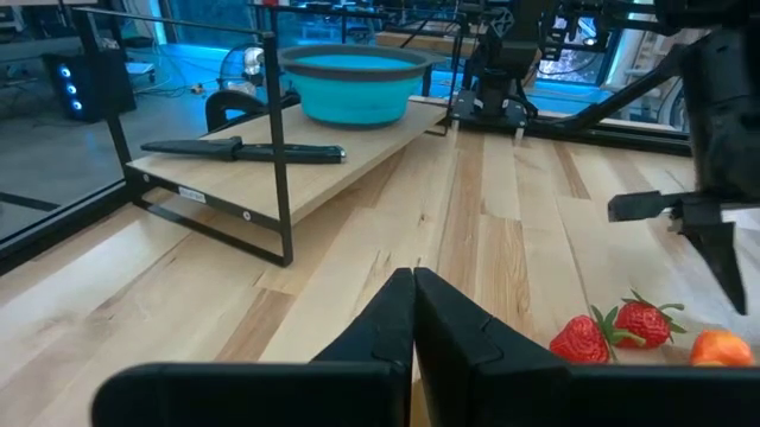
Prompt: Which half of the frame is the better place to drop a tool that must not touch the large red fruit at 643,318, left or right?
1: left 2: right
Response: 1

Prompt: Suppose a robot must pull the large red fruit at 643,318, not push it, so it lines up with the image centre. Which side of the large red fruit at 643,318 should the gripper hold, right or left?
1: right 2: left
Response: 2

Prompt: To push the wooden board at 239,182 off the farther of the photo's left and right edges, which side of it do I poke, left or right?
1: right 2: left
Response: 2

